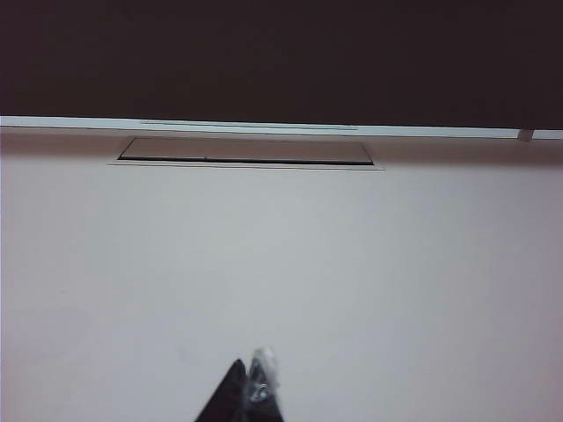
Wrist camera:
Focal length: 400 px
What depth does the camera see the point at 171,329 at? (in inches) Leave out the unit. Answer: 11.9
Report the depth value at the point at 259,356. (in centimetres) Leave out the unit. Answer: 28.4
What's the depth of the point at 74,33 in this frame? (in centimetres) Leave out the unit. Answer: 59.0
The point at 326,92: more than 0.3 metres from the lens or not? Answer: Yes.
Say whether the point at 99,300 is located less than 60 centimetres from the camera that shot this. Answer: Yes.
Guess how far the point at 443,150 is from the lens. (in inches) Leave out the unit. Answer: 26.0
